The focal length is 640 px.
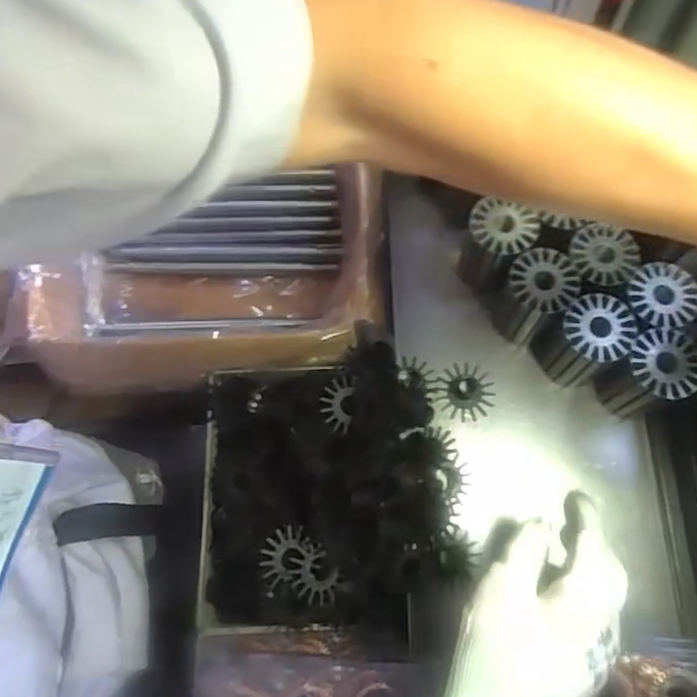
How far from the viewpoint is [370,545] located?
0.490 meters

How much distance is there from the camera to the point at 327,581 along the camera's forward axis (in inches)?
19.14

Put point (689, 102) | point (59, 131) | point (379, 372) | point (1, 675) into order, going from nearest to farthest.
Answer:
point (59, 131)
point (689, 102)
point (1, 675)
point (379, 372)

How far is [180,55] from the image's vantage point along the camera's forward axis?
0.609 ft

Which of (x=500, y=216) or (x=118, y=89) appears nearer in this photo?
(x=118, y=89)

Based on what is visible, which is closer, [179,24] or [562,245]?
[179,24]

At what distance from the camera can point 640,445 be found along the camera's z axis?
1.686 feet

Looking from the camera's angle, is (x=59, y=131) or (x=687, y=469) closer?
(x=59, y=131)

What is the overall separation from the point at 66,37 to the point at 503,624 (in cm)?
30.9

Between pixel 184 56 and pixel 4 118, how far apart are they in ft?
0.167

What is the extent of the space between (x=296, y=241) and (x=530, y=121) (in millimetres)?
485

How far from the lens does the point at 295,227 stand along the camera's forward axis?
67.2 cm

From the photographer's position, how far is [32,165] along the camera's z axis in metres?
0.184

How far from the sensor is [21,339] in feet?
1.846

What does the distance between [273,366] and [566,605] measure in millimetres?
325

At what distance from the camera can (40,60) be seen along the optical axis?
6.86 inches

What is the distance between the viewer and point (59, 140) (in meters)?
0.181

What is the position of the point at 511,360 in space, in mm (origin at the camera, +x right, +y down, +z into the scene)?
(141, 11, 544)

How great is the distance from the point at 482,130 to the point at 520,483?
364 millimetres

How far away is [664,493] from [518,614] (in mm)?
244

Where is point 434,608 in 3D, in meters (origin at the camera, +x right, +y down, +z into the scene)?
(0.064, 0.191, 0.472)

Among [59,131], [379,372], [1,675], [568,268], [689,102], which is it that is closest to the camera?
[59,131]

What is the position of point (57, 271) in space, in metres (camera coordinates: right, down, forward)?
(-0.257, -0.069, 0.584)
